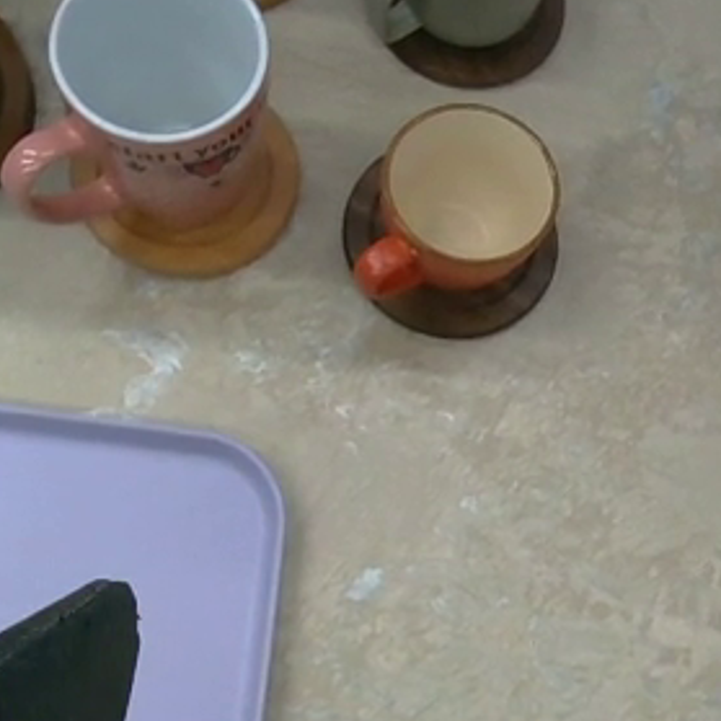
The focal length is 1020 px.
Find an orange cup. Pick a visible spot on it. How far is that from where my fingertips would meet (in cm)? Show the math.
Where the fingertips would meet: pixel (435, 597), depth ~ 15.0 cm
Orange cup: pixel (469, 179), depth ~ 37.1 cm
Forward = object depth - fingertip depth = 37.1 - 15.0 = 22.1 cm
Right of the fingertips ~ 1.0 cm
Down from the fingertips ~ -12.9 cm
Total distance = sqrt(forward**2 + right**2 + down**2) = sqrt(22.1**2 + 1.0**2 + (-12.9)**2) = 25.6 cm
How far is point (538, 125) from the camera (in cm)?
44.7
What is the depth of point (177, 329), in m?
0.403
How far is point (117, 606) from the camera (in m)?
0.143
